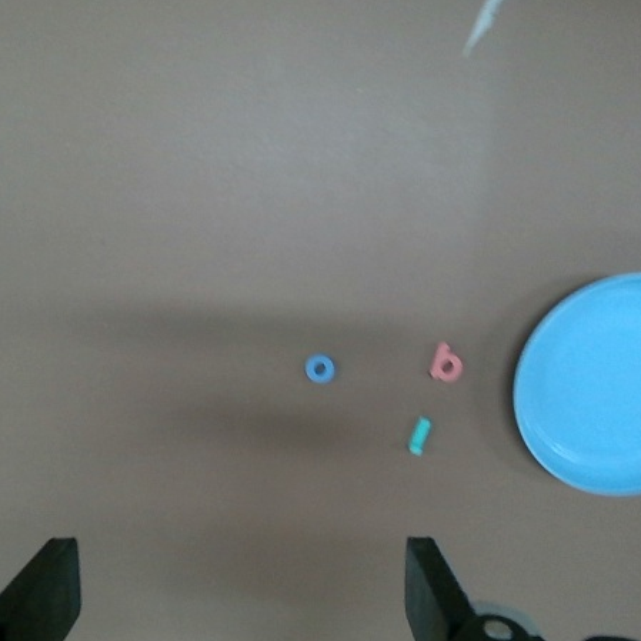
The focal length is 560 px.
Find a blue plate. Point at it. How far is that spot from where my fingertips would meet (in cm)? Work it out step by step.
Where the fingertips would meet: at (243, 549), depth ≈ 16.4 cm
Blue plate: at (624, 369), depth ≈ 48.8 cm
Forward = object depth − fingertip depth = 48.8 − 16.4 = 32.4 cm
Right of the fingertips ≈ 31.8 cm
Down from the fingertips ≈ -3.7 cm
Total distance = √(forward² + right² + down²) = √(32.4² + 31.8² + (-3.7)²) = 45.5 cm
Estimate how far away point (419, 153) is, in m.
0.461
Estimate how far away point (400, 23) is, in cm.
44.0
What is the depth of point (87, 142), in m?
0.466
